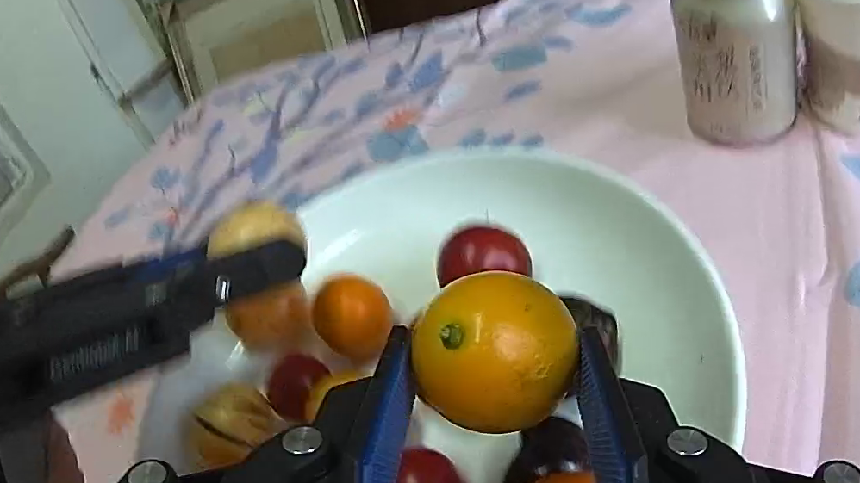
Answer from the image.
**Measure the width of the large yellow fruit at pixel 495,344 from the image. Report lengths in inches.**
1.4

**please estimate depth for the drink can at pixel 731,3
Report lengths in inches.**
8.4

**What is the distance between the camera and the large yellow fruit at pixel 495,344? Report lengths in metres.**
0.105

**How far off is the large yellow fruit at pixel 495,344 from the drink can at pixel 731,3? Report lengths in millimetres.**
194

